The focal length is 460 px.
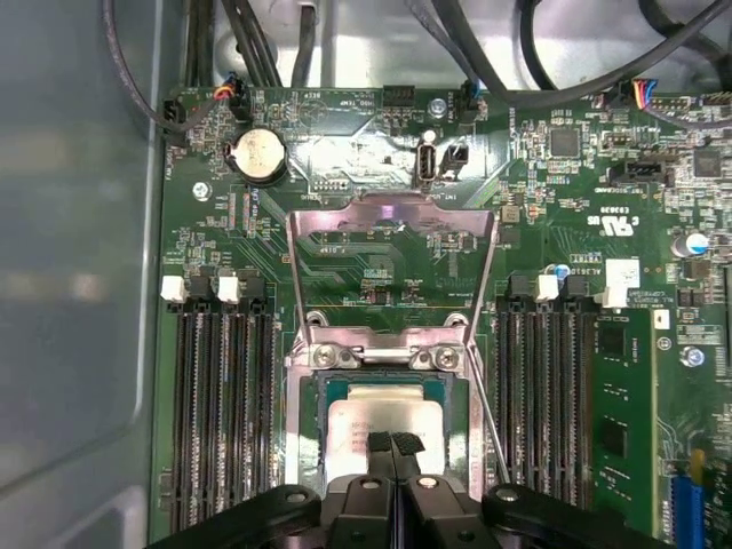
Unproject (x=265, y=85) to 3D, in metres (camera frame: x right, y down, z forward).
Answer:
(-0.042, -0.084, 0.196)

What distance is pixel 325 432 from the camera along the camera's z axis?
17.0 cm

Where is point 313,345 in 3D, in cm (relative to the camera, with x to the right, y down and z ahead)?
(-1.9, 2.5, 17.5)

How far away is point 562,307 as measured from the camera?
0.561ft

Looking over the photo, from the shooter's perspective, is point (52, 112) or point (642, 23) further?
point (642, 23)

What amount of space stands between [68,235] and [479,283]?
139 mm

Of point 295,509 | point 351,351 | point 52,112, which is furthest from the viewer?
point 351,351

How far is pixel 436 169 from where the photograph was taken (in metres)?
0.170

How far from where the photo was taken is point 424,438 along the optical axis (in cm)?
16.7

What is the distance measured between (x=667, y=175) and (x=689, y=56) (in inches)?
2.41

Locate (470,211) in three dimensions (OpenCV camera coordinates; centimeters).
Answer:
(4.1, -2.6, 17.2)

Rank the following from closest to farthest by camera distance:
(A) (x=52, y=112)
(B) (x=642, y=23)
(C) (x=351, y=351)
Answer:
(A) (x=52, y=112) < (C) (x=351, y=351) < (B) (x=642, y=23)

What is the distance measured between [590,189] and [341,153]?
10.2 cm

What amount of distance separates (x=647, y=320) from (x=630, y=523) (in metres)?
0.067

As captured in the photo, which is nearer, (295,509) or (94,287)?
(295,509)

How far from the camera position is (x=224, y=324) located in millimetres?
175

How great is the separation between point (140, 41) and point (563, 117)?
16.7 centimetres

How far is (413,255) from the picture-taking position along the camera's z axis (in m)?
0.180

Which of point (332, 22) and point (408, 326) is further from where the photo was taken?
point (332, 22)

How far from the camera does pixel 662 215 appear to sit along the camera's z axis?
18.1cm

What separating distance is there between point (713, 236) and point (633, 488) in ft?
0.347

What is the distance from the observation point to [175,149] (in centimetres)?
18.4

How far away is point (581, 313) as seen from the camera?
0.172 m
